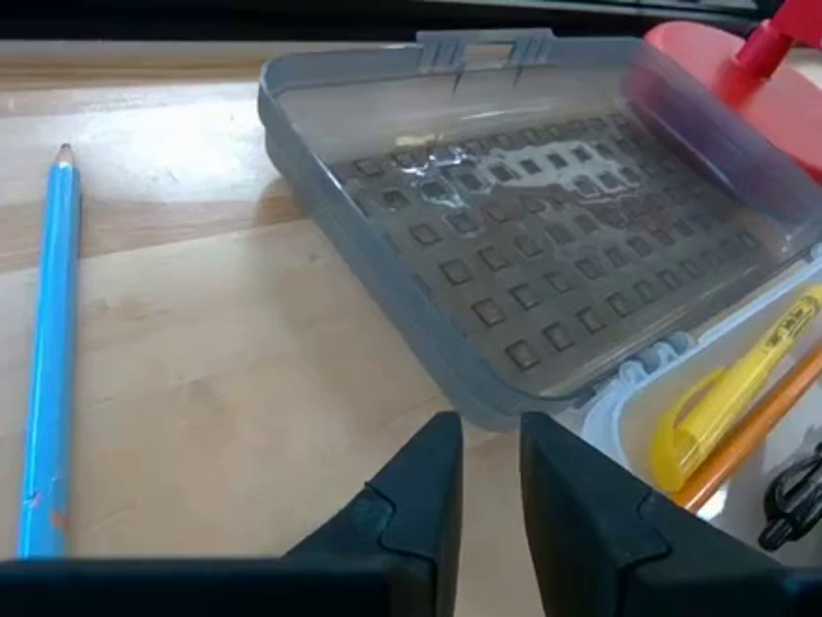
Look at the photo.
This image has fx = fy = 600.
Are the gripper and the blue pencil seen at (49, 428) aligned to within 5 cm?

no

